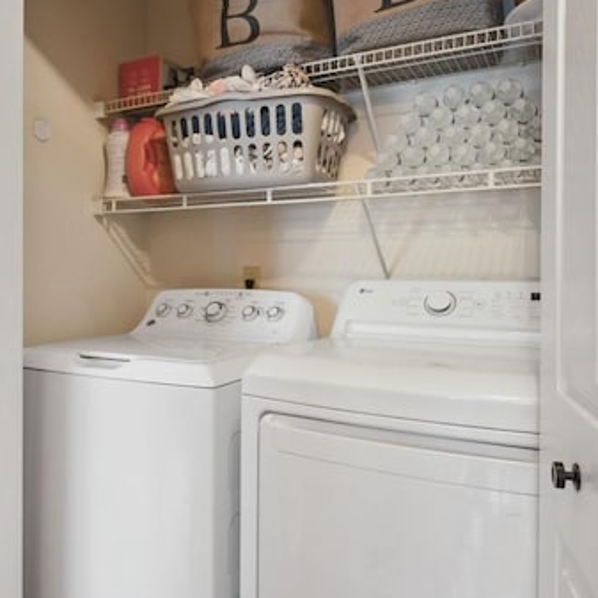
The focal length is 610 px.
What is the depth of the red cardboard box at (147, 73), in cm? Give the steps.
Opposite edges: (117, 84), (186, 71)
Actual size ≈ 25.8 cm
Size in pixels = √((186 - 117)² + (84 - 71)²) = 70 px
Distance = focal length × actual size / size in pixels = 610 × 25.8 / 70 = 224.8 cm
